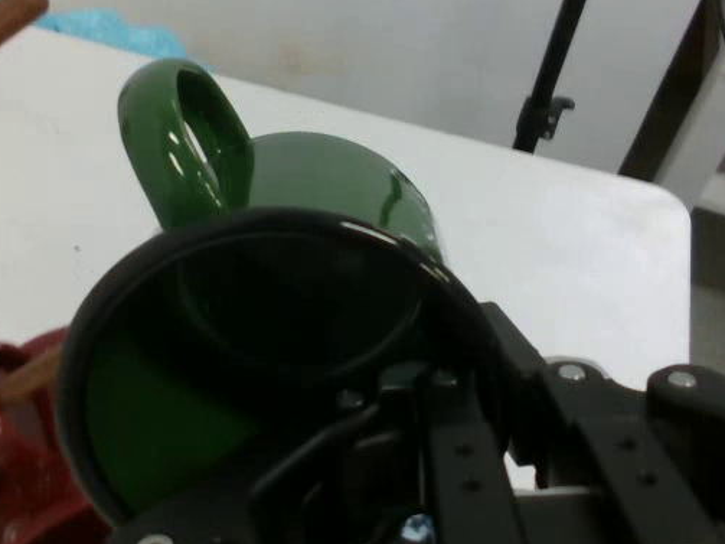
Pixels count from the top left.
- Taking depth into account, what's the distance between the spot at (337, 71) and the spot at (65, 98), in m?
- ~0.545m.
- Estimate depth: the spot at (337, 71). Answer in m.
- ~1.114m.
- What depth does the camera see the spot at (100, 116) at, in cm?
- ~61.0cm.
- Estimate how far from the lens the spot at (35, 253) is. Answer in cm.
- ~52.4cm.
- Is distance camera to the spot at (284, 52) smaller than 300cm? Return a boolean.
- True
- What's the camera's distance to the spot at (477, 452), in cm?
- ~12.6cm.
